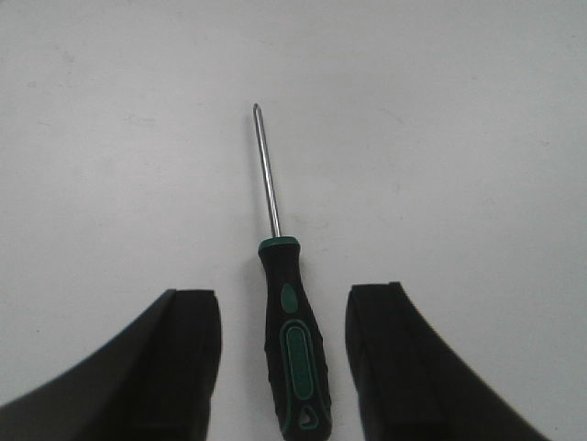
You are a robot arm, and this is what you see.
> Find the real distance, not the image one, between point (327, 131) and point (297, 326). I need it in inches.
5.9 in.
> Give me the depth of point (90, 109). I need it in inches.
12.7 in.
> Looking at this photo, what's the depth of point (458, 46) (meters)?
0.374 m.
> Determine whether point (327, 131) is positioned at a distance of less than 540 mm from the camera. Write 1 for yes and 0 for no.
1
